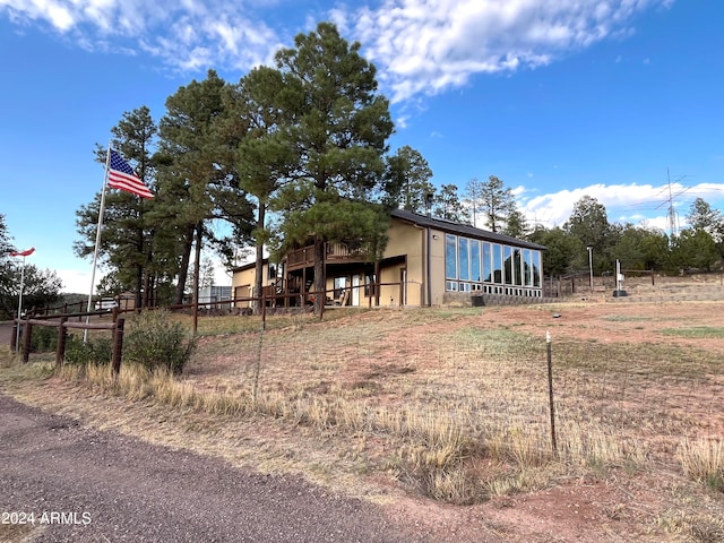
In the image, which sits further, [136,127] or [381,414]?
[136,127]

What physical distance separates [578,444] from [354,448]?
1937 mm

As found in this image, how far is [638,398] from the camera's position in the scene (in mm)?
5266

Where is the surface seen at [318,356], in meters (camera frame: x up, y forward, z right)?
(-1.69, 8.80, -0.86)

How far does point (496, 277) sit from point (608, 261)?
3291 centimetres

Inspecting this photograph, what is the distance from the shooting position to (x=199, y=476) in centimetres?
349

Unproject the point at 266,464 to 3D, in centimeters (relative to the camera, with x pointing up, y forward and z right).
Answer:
(-162, 374, -80)

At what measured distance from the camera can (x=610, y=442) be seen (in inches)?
150

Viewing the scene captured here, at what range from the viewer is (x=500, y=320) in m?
13.4

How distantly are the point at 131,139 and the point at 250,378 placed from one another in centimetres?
2707

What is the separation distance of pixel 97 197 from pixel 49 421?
2569 cm

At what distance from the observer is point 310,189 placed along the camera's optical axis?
16906 mm

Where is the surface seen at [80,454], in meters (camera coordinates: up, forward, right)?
(-1.67, 4.08, -2.58)

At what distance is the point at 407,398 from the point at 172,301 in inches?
1432

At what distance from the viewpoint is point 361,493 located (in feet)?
10.4

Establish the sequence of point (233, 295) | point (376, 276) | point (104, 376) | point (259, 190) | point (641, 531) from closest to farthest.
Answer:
1. point (641, 531)
2. point (104, 376)
3. point (259, 190)
4. point (376, 276)
5. point (233, 295)

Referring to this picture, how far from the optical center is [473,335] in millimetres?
10719

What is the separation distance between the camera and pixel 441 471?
11.4ft

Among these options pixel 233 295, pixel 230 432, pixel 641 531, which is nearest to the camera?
pixel 641 531

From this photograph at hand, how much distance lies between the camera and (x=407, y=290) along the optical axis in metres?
20.9

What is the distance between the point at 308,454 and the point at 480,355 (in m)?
5.03

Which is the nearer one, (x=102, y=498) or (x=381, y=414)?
(x=102, y=498)

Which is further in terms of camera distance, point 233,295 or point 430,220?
point 233,295
